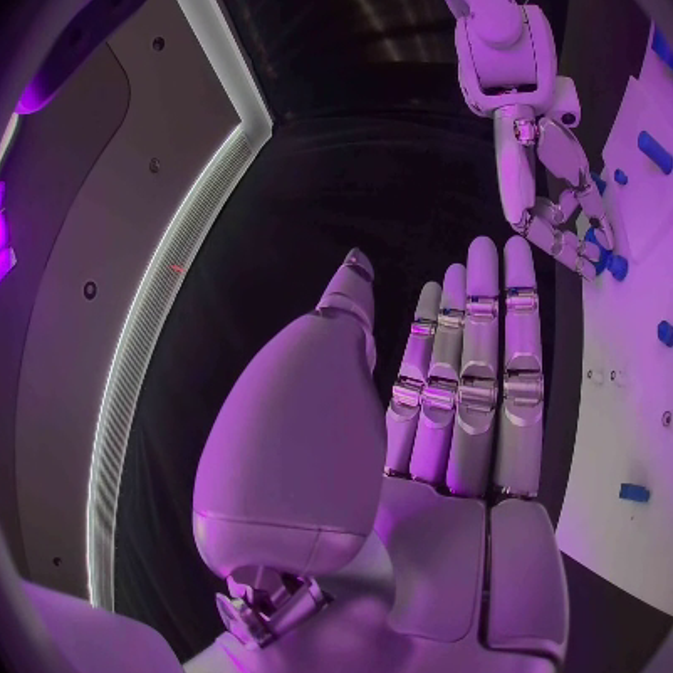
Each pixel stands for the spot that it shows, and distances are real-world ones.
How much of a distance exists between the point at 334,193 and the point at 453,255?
20.88 inches

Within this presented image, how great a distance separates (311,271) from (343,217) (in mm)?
208

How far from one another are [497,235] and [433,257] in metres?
0.22

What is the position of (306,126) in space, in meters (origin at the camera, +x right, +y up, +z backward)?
(-0.222, 1.074, -1.232)

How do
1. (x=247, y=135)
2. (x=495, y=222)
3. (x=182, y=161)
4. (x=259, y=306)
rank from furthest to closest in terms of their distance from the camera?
1. (x=247, y=135)
2. (x=182, y=161)
3. (x=259, y=306)
4. (x=495, y=222)

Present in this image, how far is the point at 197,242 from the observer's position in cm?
116.3

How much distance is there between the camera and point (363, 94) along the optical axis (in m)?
1.04

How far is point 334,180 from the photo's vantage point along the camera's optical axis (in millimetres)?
910

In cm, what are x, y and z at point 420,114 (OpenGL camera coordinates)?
(40.1, 92.2, -90.8)

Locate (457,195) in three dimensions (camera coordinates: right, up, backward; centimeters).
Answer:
(41.1, 40.1, -66.4)

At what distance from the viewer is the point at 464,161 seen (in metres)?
0.71

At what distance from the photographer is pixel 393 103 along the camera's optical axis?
39.59 inches

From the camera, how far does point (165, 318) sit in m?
1.08

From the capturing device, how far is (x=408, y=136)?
33.98 inches

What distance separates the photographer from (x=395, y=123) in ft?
3.07

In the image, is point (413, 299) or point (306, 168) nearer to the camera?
point (413, 299)

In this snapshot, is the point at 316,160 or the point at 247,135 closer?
the point at 316,160

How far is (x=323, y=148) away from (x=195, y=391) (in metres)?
1.10

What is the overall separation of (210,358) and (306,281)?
17.91 inches

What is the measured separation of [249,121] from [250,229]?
82.1 cm

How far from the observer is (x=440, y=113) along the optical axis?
87.2 cm

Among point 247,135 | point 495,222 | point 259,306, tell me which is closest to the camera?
point 495,222

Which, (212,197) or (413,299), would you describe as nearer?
(413,299)
